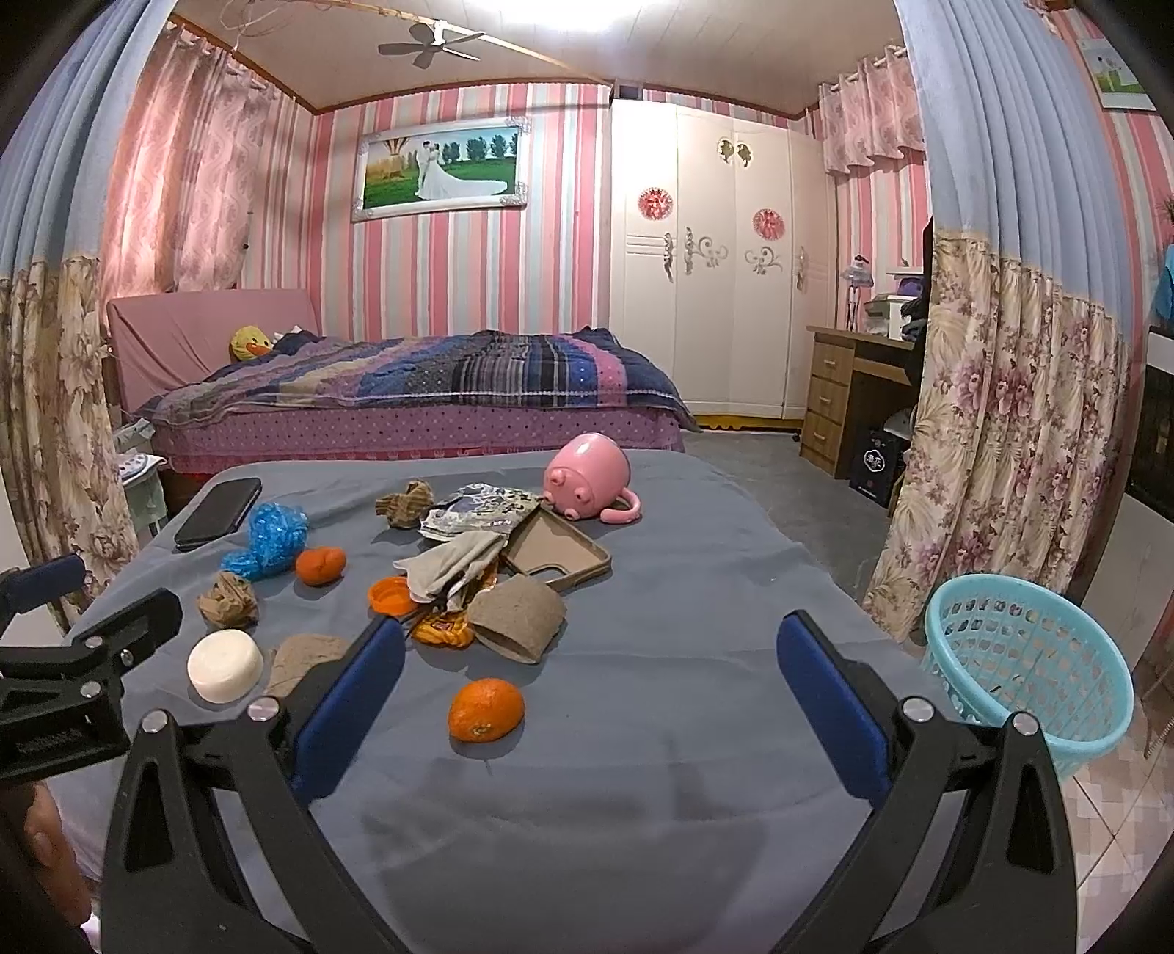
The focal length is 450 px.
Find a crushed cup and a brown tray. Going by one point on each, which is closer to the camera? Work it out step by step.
Crushed cup: at (518, 616), depth ≈ 27.6 cm
Brown tray: at (558, 553), depth ≈ 39.3 cm
Compare the depths: 27.6 < 39.3
Answer: crushed cup
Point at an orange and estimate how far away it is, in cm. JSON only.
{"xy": [486, 708], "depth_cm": 21.1}
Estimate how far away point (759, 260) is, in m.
2.49
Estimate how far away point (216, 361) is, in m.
1.74
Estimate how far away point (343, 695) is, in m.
0.08
